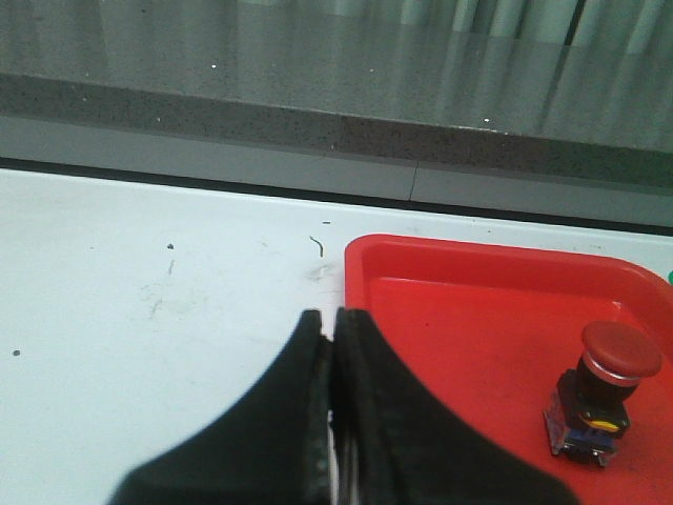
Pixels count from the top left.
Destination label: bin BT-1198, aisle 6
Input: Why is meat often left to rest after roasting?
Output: Resting lets the juices settle so the meat stays moist when it is cut.
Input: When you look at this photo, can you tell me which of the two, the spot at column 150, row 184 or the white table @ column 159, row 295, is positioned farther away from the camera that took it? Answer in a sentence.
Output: The farther one is the spot at column 150, row 184.
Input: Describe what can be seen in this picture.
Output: A dark gripper reaches over a white table, beside a red tray holding a small object with a round red top, with a speckled grey stone ledge behind.
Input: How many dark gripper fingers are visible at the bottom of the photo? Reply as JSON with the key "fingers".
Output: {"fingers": 2}
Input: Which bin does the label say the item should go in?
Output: BT-1198
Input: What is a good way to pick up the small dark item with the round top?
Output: Grip its sides gently, keeping it upright
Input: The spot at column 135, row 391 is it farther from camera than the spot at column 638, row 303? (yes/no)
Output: no
